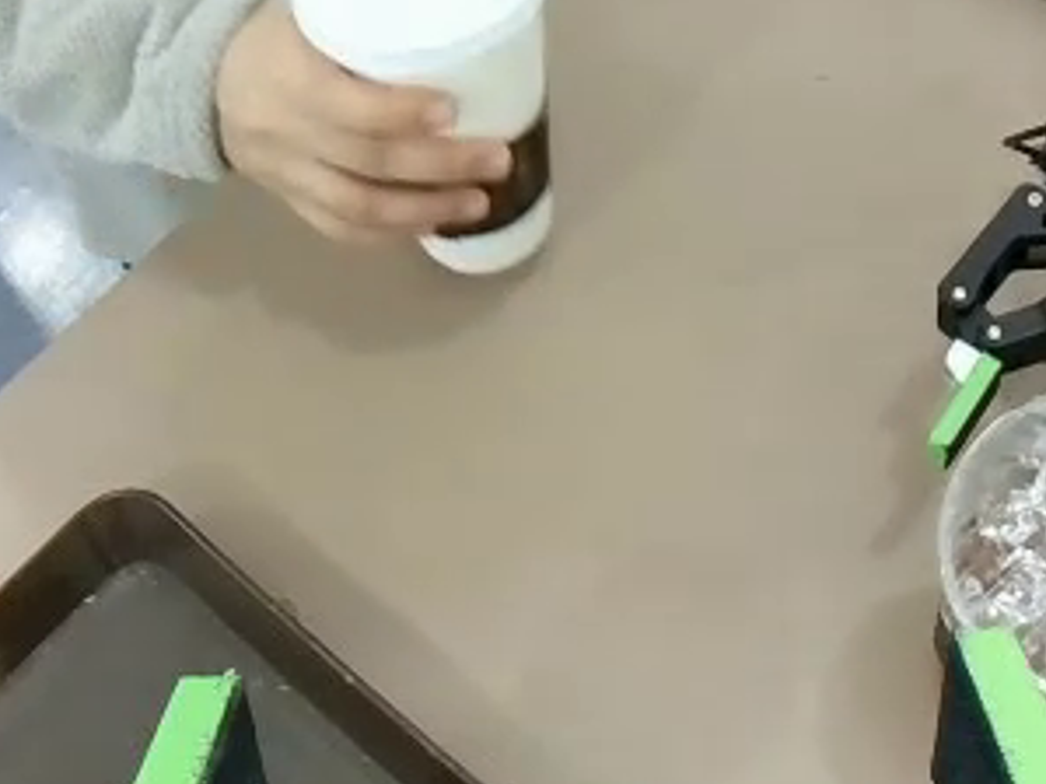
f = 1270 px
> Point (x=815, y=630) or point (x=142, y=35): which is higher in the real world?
point (x=142, y=35)
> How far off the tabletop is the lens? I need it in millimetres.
around 473 millimetres
